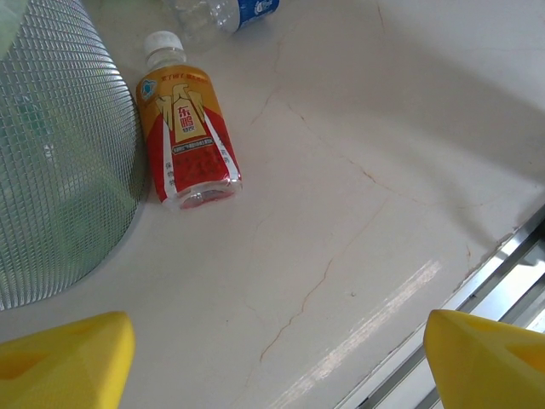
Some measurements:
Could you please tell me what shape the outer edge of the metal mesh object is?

Its visible outer edge is curved and rounded.

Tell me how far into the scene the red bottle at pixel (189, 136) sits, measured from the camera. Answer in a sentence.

I'd estimate 22.2 cm.

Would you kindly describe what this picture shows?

Two plastic bottles and a silver mesh container rest on a pale, cracked surface, with yellow gripper fingers at the lower corners and a metal frame at the right.

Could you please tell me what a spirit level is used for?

It is used to check whether a surface is perfectly horizontal or vertical.

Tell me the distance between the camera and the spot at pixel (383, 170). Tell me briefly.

28.9 cm.

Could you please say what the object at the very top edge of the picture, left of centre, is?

A clear plastic bottle

